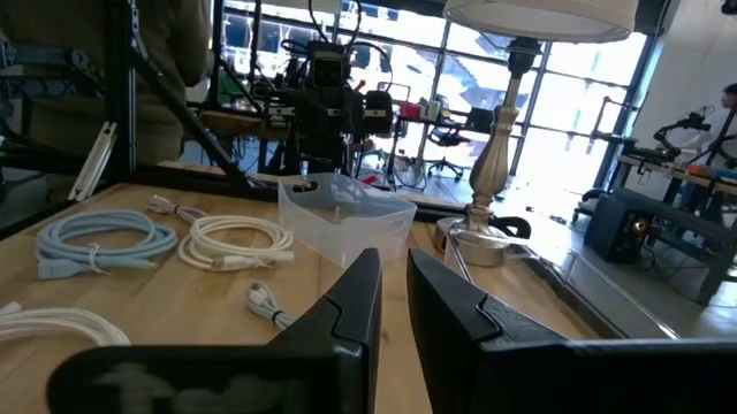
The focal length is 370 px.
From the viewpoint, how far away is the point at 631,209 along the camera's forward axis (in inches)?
121.27

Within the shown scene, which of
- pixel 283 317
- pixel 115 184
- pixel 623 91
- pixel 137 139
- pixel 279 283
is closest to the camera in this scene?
pixel 283 317

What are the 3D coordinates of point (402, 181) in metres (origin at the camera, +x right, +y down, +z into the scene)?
(0.398, -0.278, 4.290)

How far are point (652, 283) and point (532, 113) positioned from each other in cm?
225.9

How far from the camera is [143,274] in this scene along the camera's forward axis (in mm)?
417

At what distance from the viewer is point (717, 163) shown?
10.337 ft

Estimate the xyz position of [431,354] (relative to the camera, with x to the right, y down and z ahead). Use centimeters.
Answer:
(1.4, 3.4, 8.5)

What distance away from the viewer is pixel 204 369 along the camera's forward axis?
0.033m

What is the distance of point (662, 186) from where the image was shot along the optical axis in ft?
11.358

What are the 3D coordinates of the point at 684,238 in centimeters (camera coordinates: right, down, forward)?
(270.6, 28.4, 316.0)

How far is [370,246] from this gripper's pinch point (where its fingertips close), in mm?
426

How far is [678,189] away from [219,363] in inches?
170.92

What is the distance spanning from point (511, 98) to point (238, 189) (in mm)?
500

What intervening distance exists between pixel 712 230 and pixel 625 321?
319.6 centimetres

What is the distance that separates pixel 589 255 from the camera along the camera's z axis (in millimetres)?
3290

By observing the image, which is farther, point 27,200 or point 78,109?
point 78,109

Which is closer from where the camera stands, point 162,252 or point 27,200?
point 162,252

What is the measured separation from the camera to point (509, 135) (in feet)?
1.914

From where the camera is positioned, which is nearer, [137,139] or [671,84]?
[137,139]

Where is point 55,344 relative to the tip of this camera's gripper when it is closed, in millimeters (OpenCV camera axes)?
(-266, 96, 194)

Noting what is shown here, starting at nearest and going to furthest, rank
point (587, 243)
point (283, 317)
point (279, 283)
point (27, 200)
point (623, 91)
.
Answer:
1. point (283, 317)
2. point (279, 283)
3. point (27, 200)
4. point (587, 243)
5. point (623, 91)

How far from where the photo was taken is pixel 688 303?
8.942 ft

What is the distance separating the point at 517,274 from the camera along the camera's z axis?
591mm

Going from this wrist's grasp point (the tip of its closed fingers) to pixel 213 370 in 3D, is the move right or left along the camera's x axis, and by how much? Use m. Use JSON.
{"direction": "left", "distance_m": 0.024}

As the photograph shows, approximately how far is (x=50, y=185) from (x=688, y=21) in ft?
16.492

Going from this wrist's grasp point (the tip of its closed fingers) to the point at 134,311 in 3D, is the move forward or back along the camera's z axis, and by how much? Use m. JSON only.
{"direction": "forward", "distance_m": 0.248}

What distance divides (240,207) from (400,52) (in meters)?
4.007
